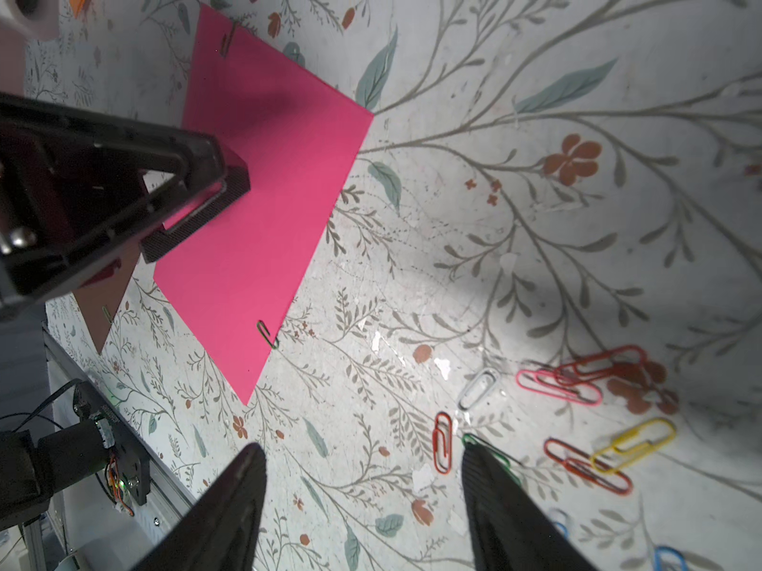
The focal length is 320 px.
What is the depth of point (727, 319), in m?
0.09
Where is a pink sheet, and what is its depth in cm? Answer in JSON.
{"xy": [288, 123], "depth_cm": 18.1}
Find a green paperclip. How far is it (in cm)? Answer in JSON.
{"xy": [263, 328], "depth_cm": 21.7}
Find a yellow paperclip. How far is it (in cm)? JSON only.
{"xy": [646, 447], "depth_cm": 10.9}
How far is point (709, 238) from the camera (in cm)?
9.4
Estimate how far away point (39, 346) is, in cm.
58.2
